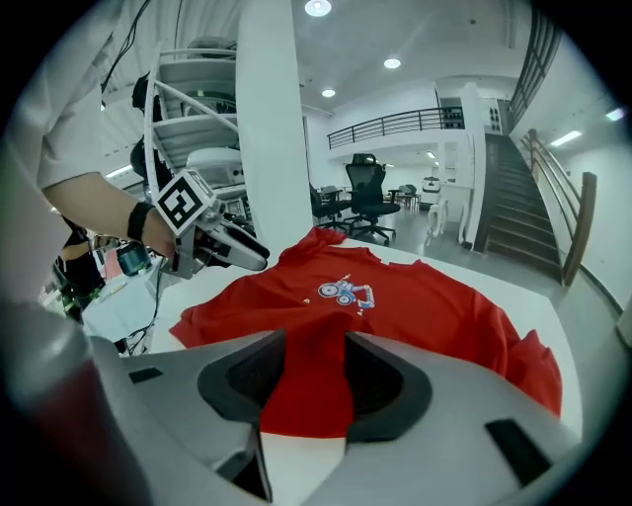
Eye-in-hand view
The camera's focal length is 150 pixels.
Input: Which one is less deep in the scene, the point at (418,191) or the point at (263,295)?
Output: point at (263,295)
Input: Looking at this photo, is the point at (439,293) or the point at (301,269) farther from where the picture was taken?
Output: point at (301,269)
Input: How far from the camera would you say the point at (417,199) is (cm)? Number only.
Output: 430.4
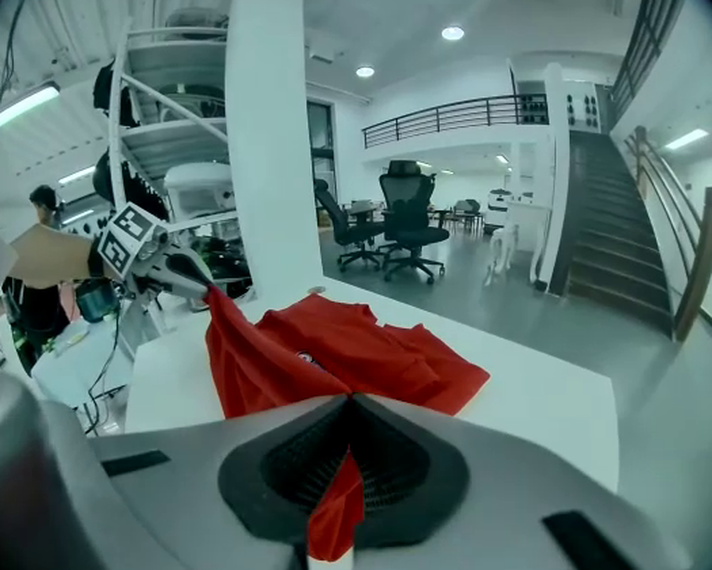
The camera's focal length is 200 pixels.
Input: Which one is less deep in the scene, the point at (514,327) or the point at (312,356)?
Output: point at (312,356)
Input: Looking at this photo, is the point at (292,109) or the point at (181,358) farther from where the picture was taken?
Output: point at (292,109)
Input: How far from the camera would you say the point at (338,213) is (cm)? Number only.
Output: 229.7
